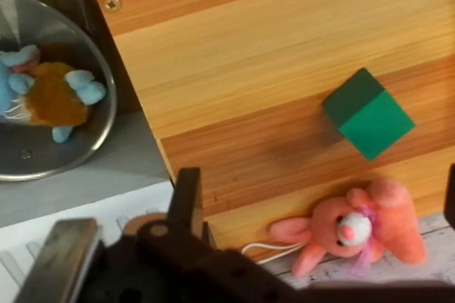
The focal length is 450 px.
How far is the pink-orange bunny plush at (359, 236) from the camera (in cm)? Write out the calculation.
True span: about 8.3 cm
Endpoints: (293, 265), (416, 213)
Span in the image = sqrt((416 - 293)^2 + (265 - 213)^2) = 134 px
Depth = focal length * true span / span in the image = 450 * 8.3 / 134 = 27.9 cm
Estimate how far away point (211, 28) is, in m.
0.216
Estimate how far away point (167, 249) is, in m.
0.105
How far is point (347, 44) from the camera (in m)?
0.228
